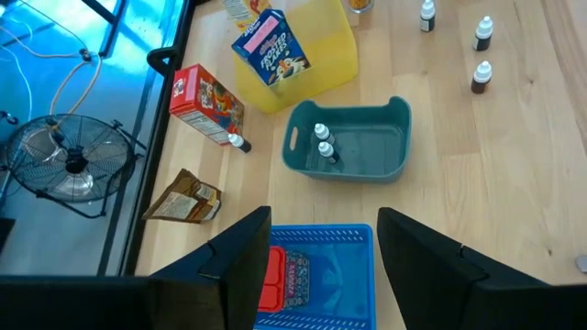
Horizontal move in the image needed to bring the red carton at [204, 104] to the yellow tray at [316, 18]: right.
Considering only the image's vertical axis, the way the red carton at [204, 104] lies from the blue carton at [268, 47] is down.
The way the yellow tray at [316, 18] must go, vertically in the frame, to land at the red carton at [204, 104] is down.
